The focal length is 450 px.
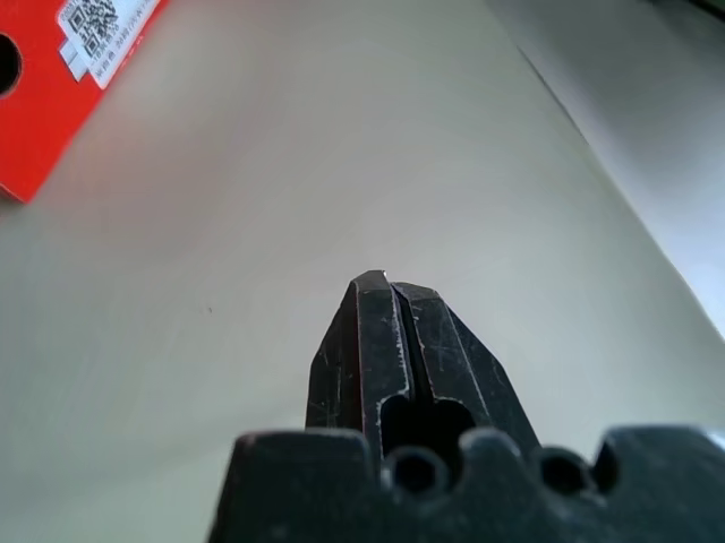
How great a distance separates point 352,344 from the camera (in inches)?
2.81

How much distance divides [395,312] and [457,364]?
15 millimetres

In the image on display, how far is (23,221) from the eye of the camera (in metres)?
0.15

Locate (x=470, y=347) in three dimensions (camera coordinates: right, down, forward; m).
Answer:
(0.019, 0.013, 0.073)

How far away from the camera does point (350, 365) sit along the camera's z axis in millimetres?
68

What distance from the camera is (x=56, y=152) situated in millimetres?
169

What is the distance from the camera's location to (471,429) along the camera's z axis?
0.198 ft

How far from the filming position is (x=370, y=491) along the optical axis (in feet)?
0.16

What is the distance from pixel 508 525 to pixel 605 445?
0.02 meters

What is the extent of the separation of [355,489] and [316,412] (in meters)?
0.02

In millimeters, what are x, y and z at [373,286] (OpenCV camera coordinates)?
(3, 3, 85)

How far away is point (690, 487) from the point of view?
0.157 feet

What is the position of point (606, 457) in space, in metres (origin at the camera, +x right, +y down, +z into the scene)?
(0.029, 0.022, 0.052)

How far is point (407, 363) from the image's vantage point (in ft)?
0.22

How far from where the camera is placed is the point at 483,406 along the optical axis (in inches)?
2.44

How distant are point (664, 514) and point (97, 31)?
21.5cm
